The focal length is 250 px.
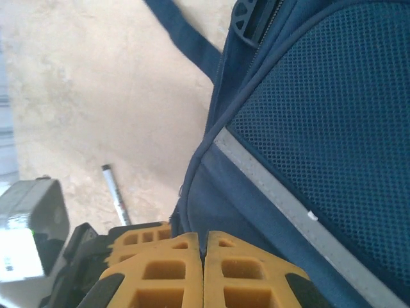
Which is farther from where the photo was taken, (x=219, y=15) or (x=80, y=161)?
(x=80, y=161)

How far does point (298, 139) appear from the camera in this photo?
0.133 metres

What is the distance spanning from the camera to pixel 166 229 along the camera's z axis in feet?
0.606

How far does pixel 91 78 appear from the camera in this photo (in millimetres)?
343

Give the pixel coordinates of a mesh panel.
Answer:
(326, 123)

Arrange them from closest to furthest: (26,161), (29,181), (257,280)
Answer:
(257,280)
(29,181)
(26,161)

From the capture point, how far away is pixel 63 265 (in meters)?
0.166

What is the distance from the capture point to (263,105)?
143mm

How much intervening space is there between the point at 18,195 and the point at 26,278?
1.77 inches

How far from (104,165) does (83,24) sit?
7.44 inches

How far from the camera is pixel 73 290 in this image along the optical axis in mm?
149

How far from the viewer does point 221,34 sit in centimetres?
22.1

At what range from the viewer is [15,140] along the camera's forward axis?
55.2cm

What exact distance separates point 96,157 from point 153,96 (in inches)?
6.09

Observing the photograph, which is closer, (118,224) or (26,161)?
(118,224)

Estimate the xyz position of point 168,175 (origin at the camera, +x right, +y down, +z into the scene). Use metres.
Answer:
(-0.041, 0.026, 0.296)

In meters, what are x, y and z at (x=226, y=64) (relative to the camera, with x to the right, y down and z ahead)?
(0.016, -0.059, 0.170)
